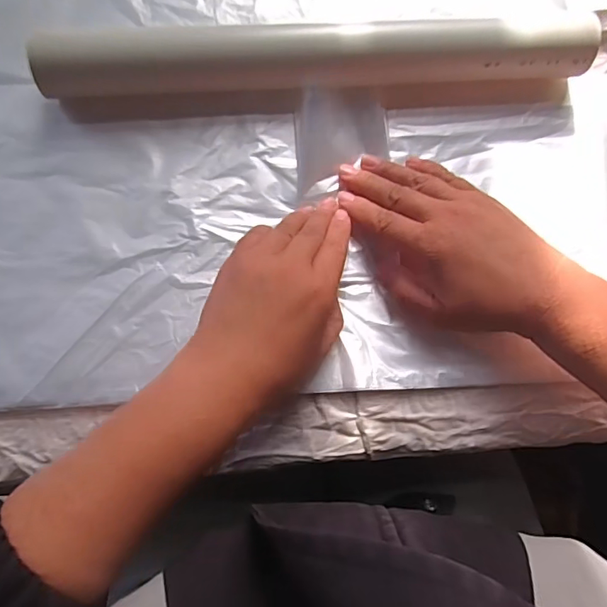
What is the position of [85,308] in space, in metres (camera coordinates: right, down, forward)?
(-0.139, 0.003, 0.312)

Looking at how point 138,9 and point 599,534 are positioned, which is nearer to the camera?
point 138,9

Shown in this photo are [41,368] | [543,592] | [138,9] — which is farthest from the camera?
[138,9]

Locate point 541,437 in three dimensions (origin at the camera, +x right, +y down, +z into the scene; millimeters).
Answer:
(158, 89, 328)

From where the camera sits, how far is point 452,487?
422mm

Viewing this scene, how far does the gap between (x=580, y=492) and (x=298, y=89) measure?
0.47m

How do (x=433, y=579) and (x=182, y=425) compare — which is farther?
(x=182, y=425)

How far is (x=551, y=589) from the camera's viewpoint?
219 mm

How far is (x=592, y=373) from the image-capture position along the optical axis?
0.894 feet

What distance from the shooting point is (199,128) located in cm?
33.6

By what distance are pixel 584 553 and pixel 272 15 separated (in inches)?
15.05

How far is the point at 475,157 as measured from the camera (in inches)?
13.53

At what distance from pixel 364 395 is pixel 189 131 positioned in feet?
0.70

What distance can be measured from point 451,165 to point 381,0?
0.13 metres

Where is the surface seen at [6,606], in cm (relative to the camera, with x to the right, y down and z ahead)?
(-12.1, 12.3, 20.0)

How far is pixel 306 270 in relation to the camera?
0.891 feet

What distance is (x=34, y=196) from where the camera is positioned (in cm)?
31.9

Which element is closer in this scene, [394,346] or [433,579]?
[433,579]

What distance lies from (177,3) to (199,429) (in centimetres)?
29.5

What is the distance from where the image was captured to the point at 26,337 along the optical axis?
11.99 inches

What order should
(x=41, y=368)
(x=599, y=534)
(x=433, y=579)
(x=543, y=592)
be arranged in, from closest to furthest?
(x=433, y=579)
(x=543, y=592)
(x=41, y=368)
(x=599, y=534)

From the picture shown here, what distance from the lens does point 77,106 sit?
0.32 meters

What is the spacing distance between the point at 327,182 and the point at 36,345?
21.5cm
